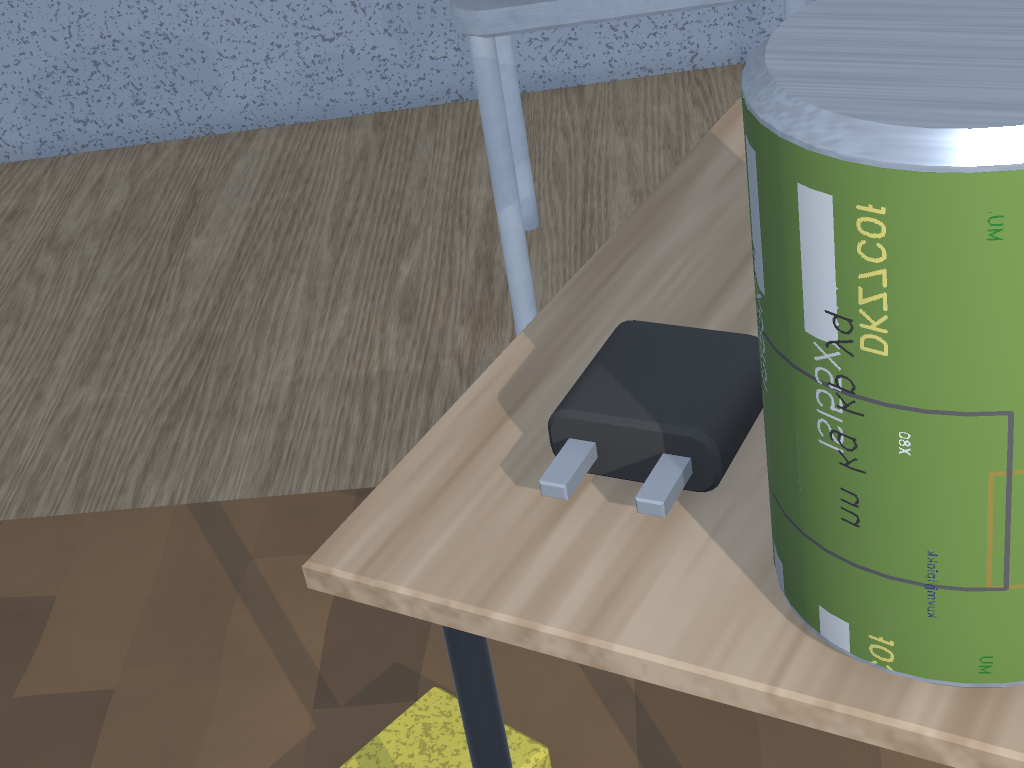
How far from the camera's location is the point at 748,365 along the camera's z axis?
364 millimetres

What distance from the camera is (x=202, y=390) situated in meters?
2.044

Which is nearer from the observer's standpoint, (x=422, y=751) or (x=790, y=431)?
(x=790, y=431)

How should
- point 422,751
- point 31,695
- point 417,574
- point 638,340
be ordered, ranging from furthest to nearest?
point 31,695 → point 422,751 → point 638,340 → point 417,574

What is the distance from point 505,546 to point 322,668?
0.348 m

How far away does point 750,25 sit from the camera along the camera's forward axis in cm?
261.4

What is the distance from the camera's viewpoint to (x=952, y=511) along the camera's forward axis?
0.270 metres

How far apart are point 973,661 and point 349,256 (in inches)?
80.08

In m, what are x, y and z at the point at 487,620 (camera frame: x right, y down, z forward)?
(-0.005, 0.048, 0.333)

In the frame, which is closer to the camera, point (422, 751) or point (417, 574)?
point (417, 574)

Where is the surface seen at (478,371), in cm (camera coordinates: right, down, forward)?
(-4.0, -1.5, 199.1)

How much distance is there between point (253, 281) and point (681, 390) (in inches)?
76.82

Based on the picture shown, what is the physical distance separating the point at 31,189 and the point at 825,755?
2.256 metres

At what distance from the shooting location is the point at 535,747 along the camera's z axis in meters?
0.579

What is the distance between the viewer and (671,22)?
2611 millimetres

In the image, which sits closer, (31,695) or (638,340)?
(638,340)

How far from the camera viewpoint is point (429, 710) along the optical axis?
0.601m

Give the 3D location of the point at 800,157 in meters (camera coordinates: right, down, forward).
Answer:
(0.044, -0.035, 0.252)

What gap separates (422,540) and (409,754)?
25.1 centimetres

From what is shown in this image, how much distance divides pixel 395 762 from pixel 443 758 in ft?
0.056

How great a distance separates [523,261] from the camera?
187.2cm

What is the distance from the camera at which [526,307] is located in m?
1.903

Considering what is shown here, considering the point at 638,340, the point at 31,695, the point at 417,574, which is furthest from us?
the point at 31,695
